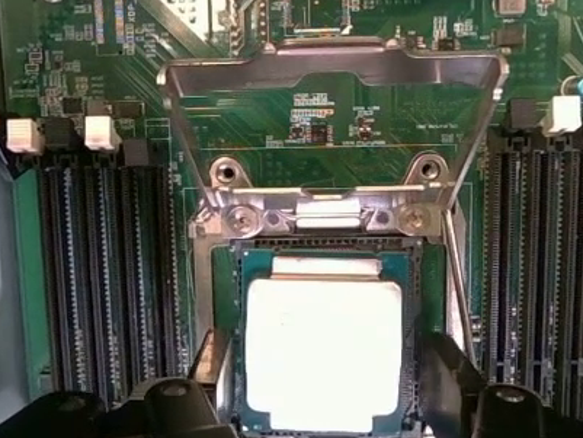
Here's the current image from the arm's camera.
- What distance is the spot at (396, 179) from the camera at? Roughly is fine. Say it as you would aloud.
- sixteen centimetres
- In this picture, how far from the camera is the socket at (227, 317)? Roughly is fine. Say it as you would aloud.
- seventeen centimetres
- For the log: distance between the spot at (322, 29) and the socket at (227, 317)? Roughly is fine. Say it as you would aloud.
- nine centimetres
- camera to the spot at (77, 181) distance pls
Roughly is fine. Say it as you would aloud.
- sixteen centimetres
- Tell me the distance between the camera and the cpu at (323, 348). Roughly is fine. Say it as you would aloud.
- sixteen centimetres
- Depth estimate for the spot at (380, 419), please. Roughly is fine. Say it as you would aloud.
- sixteen centimetres
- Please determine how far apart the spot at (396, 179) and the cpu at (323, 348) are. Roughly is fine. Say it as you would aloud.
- five centimetres
